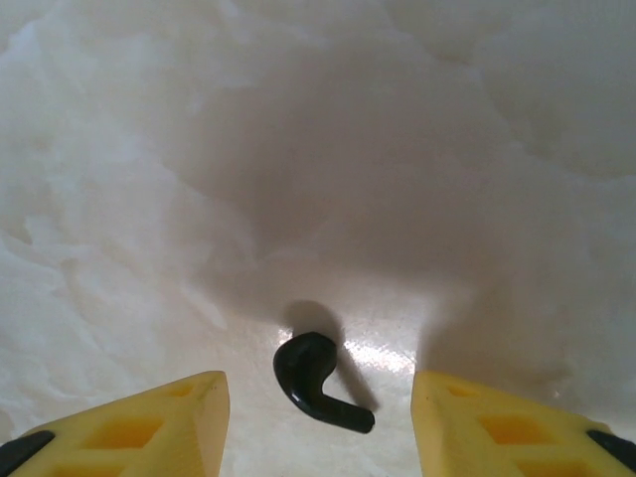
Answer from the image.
**Question:** Distance of the black earbud at (315, 383) from the lens? No need to be exact.
**Answer:** Around 10 centimetres

